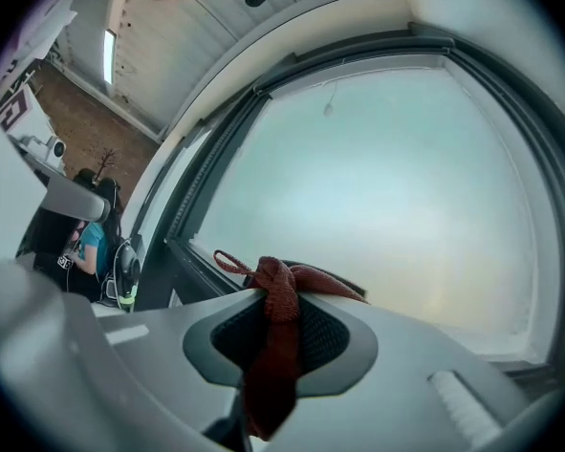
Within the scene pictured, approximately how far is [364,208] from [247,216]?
0.250m

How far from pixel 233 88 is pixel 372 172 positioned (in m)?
1.985

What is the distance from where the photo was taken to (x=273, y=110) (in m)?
0.522

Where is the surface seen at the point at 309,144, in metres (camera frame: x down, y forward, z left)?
(-0.197, 0.317, -0.065)

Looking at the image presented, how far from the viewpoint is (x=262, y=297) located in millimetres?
89

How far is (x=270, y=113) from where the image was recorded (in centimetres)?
52.7

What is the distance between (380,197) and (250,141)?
496 millimetres

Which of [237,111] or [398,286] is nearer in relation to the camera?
[398,286]

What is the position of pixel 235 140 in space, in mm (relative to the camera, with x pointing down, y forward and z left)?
(-333, 502, 185)

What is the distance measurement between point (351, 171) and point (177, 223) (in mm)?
498

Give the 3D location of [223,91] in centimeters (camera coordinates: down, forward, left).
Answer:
(-162.9, 127.8, 73.0)

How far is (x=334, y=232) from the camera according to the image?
0.212 metres

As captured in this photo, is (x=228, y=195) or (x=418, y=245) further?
(x=228, y=195)

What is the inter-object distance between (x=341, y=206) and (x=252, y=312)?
198 millimetres

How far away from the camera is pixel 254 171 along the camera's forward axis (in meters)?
0.396

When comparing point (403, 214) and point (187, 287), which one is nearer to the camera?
point (403, 214)

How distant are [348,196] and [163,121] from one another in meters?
4.027

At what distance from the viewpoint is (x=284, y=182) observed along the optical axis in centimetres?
31.0

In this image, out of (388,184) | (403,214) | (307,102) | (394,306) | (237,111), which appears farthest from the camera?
(237,111)

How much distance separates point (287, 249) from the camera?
9.62 inches

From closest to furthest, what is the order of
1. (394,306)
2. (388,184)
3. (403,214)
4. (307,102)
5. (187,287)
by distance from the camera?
1. (394,306)
2. (403,214)
3. (388,184)
4. (187,287)
5. (307,102)

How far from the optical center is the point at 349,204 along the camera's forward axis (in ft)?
0.701

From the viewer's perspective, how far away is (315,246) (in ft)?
0.720
